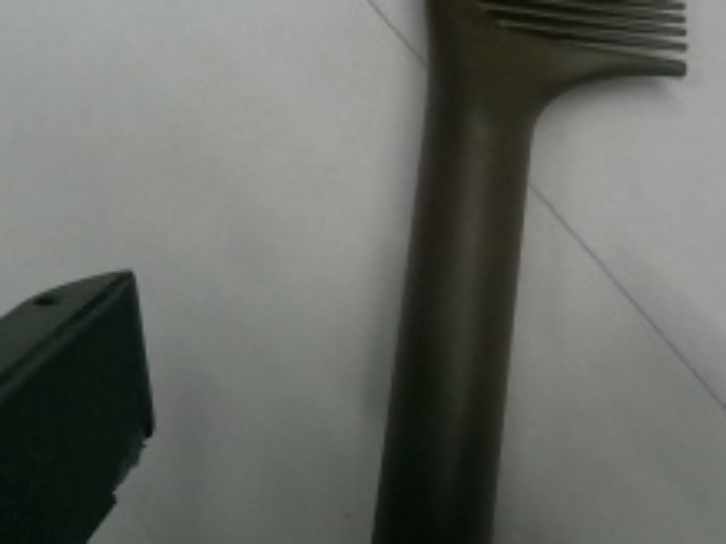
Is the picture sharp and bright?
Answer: No, it is rather dim and slightly soft.
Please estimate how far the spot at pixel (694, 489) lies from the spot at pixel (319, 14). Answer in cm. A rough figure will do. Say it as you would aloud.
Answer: Eleven centimetres
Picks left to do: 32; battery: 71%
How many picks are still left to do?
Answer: 32 picks
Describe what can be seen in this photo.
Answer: A dark brownish comb-like object with a long, smooth handle and thin teeth lies on a pale surface, with its top cut off by the edge of the photo. A thin dark line runs diagonally across the surface beneath it. At the lower left is a dark, angular part that looks like a gripper finger.
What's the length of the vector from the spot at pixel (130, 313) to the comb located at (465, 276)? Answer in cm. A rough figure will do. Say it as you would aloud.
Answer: Five centimetres
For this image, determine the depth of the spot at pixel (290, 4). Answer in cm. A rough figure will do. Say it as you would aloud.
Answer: Fourteen centimetres
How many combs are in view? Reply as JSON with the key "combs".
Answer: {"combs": 1}
